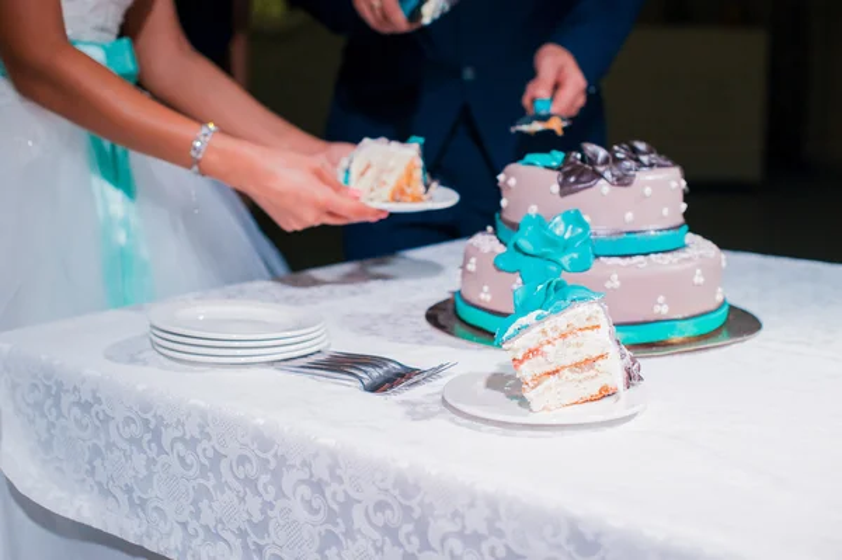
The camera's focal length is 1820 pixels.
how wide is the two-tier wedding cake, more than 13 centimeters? yes
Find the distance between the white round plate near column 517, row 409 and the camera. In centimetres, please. The depth is 152 centimeters.
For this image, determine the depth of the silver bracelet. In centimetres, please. That's 202 centimeters.
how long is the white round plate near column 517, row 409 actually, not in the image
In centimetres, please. It comes to about 17 centimeters.
